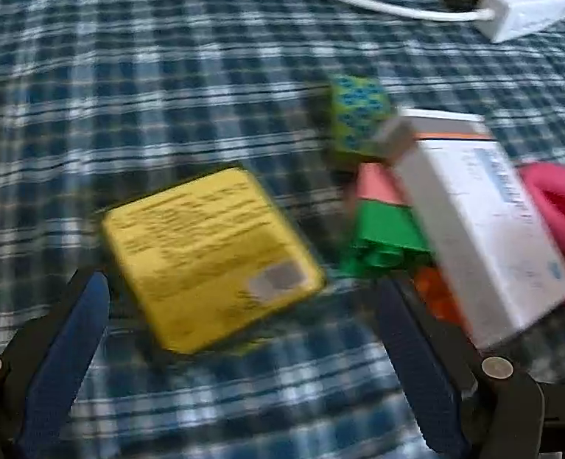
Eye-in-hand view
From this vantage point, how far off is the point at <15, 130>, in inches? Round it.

Around 8 in.

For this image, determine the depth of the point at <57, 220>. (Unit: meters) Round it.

Approximately 0.18 m.

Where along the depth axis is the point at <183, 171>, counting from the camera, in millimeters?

I'd estimate 210 mm.

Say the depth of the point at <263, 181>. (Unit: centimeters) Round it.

It's roughly 22 cm from the lens.

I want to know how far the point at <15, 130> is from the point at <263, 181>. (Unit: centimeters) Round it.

~13 cm

